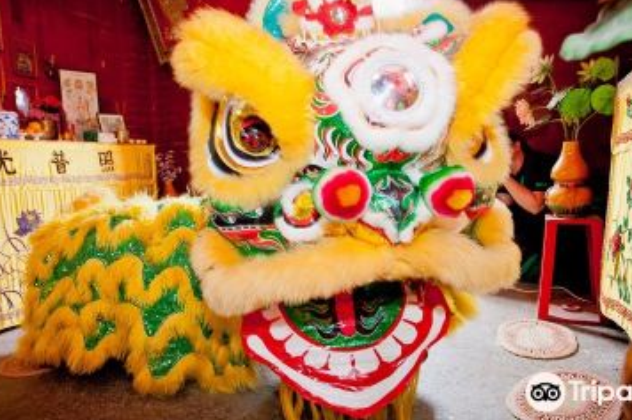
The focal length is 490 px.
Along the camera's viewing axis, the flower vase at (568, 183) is 1.9 metres out.
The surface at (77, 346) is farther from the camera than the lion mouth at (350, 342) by 0.6 metres.
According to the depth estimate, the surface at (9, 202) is 2.2 metres from the camera.
